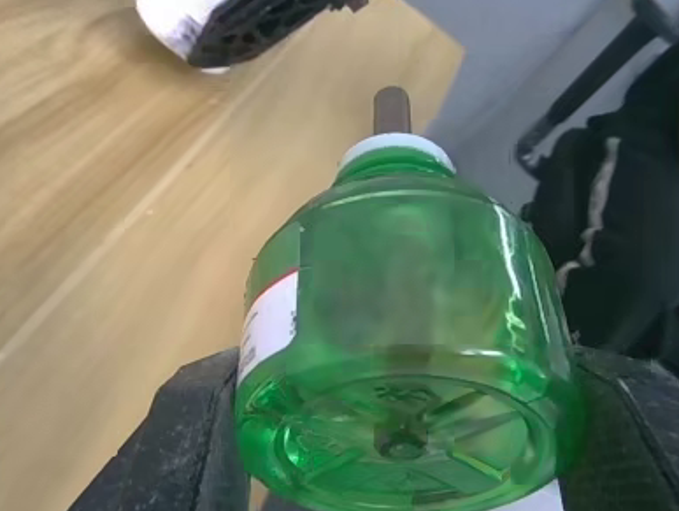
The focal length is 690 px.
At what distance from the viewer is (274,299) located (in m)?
0.084

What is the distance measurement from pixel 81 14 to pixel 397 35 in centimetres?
22.8

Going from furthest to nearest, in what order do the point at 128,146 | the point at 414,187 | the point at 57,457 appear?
1. the point at 128,146
2. the point at 57,457
3. the point at 414,187

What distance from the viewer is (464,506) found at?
9.4 centimetres

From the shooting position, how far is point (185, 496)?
6.2 cm

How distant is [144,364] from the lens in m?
0.235

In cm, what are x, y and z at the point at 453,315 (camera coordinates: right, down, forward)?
(1.2, 0.7, 7.5)

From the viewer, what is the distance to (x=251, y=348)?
0.266 ft

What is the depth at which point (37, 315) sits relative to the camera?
224mm

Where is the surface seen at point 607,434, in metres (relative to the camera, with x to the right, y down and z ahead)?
(0.030, 0.020, 0.075)

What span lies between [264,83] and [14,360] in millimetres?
208

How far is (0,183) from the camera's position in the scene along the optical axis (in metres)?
0.247

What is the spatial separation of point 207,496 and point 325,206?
0.041 m

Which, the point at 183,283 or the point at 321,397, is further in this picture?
the point at 183,283

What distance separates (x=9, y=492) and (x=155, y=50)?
0.221m

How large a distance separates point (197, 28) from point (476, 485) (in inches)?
10.93

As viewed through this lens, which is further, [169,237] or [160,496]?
[169,237]

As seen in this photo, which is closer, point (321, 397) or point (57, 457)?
point (321, 397)

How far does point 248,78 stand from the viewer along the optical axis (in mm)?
364

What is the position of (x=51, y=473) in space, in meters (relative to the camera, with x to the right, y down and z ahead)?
(-0.084, 0.064, 0.197)

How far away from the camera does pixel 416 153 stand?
0.110 metres

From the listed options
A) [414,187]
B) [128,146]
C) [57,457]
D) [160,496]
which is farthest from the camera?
[128,146]
